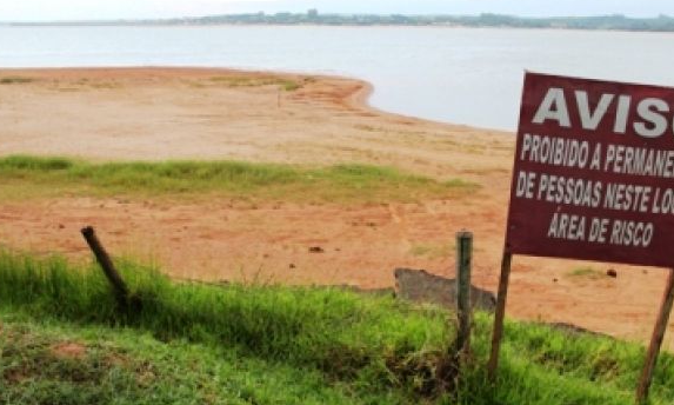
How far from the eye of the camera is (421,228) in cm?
945

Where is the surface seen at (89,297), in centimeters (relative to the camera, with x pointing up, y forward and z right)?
(-58, 483, -151)

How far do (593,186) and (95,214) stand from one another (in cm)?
716

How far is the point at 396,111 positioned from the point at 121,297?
22.5m

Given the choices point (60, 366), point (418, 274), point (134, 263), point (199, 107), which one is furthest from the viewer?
point (199, 107)

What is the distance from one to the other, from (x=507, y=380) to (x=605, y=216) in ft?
3.17

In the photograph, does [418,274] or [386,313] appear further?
[418,274]

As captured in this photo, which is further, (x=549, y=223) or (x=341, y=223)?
(x=341, y=223)

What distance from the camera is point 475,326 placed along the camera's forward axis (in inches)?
193

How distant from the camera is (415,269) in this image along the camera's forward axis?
25.9ft

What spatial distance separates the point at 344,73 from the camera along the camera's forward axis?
139ft

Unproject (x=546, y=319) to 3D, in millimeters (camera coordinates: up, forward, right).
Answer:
(-995, 6620, 1781)

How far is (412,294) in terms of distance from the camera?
613cm

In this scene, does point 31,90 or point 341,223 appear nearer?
point 341,223

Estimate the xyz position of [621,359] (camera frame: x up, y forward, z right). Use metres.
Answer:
(-0.94, 4.65, 1.70)

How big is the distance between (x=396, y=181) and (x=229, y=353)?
25.6 feet

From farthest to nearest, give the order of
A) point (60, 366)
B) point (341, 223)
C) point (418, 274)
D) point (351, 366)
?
point (341, 223)
point (418, 274)
point (351, 366)
point (60, 366)

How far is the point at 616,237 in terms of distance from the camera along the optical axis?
3715 millimetres

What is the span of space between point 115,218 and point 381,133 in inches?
397

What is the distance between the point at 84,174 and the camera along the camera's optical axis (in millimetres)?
11678

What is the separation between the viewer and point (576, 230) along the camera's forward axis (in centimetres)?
371

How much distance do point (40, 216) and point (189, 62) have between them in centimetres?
4233

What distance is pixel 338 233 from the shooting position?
9054 mm
